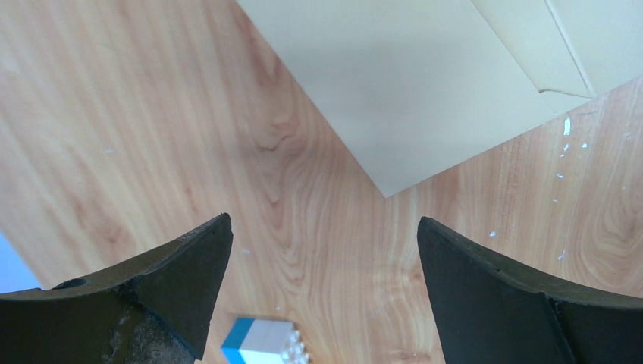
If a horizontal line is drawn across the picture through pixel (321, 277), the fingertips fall above it.
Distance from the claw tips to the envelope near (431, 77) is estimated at 0.087 m.
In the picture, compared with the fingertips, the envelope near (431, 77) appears higher.
